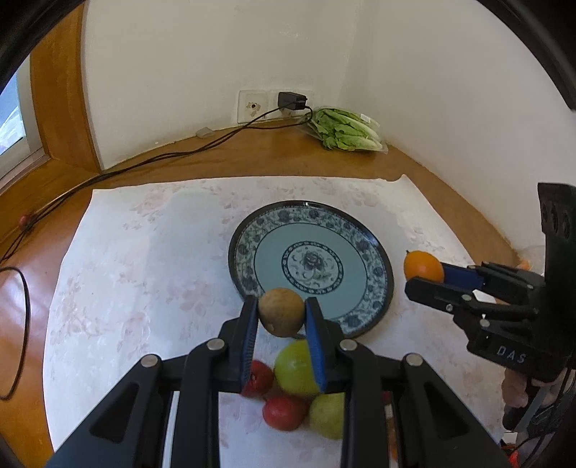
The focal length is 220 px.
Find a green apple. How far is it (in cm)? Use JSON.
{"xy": [292, 366], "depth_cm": 13.3}
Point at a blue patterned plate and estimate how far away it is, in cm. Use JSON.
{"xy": [309, 247], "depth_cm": 24.8}
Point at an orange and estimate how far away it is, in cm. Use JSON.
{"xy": [421, 264], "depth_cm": 14.2}
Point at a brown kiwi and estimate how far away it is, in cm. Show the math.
Pixel: (280, 307)
Opposite edges: (281, 287), (281, 337)
Span in the image = 337 - 287 = 50 px
Physical span ≈ 2.7 cm
Depth = focal length * physical span / span in the image = 220 * 2.7 / 50 = 11.9 cm
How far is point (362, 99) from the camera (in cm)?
58.9
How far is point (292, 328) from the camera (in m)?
0.11
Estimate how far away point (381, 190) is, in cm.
37.0
